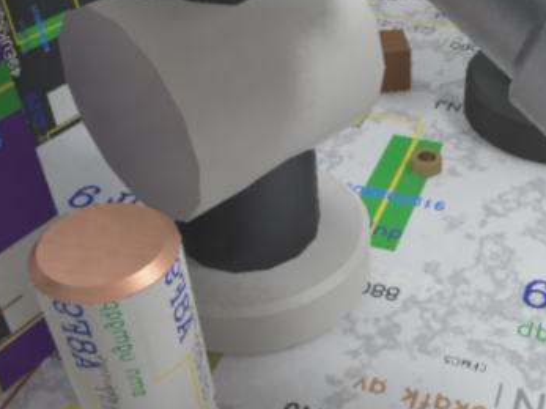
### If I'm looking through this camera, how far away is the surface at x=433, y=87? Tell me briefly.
Roughly 0.623 m from the viewpoint.

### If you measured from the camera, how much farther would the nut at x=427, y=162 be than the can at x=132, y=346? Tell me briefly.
0.229 m behind.

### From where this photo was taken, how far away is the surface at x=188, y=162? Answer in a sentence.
It's about 0.349 m away.

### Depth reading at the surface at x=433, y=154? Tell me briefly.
Looks like 0.540 m.

